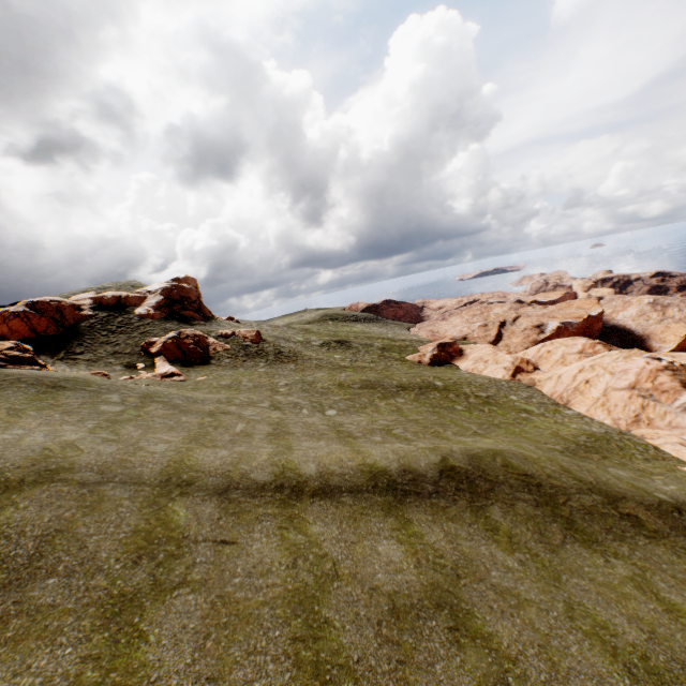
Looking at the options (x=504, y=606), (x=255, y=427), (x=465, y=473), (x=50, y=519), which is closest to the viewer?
(x=50, y=519)

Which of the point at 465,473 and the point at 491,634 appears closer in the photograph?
the point at 491,634

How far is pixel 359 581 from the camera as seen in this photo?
25.7 ft

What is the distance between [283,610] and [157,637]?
2219 mm

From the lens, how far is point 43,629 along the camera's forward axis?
5.61 metres

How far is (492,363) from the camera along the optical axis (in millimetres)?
45469

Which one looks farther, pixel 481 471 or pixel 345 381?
pixel 345 381

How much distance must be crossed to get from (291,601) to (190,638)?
6.30ft

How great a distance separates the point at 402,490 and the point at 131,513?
8.01 meters

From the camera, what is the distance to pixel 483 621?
7.52 m

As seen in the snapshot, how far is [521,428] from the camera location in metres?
25.1

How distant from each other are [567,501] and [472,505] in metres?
4.41

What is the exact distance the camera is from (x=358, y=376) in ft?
118

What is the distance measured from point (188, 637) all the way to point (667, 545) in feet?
51.0

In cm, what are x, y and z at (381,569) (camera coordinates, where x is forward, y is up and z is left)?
(839, -555, -93)

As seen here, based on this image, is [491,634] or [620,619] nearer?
[491,634]

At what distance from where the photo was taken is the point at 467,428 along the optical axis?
2377 cm

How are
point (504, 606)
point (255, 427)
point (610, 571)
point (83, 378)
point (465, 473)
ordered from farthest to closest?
point (83, 378) > point (255, 427) > point (465, 473) > point (610, 571) > point (504, 606)

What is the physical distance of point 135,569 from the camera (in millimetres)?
6941

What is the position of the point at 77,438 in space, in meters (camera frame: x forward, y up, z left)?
(11.42, -3.19, 8.83)

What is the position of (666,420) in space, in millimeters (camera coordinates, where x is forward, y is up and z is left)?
(26094, -5912, -24585)

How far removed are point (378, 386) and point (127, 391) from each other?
21.4m

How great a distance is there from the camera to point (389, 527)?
32.9 ft
